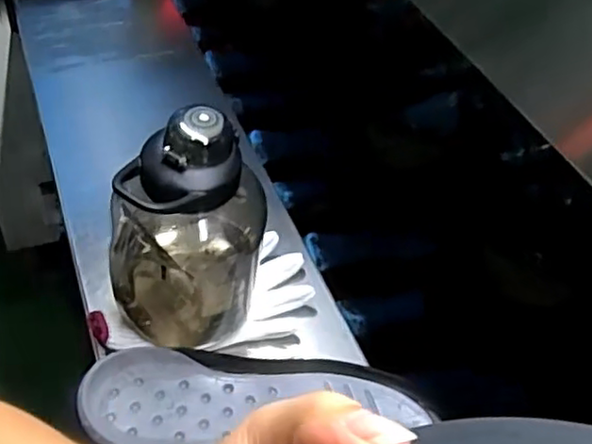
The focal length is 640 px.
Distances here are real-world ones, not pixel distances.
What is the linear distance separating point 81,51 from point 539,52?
67.7cm

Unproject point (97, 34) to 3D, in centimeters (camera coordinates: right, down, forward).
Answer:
(-28.8, -26.9, 88.7)

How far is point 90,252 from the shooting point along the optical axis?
0.65 m

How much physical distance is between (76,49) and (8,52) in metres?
0.22

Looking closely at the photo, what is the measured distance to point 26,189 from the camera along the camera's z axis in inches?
47.35

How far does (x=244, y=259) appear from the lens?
1.957ft

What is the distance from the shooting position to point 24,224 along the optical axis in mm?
1263

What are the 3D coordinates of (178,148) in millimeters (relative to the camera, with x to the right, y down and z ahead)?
(-87, -53, 453)

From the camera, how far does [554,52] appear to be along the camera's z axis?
0.34m

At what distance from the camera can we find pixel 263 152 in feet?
2.81

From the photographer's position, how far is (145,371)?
1.747 ft

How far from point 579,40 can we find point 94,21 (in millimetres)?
748

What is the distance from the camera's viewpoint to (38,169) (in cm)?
117.6

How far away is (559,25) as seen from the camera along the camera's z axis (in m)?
0.34

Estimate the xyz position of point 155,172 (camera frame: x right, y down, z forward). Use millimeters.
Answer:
(-105, -36, 456)
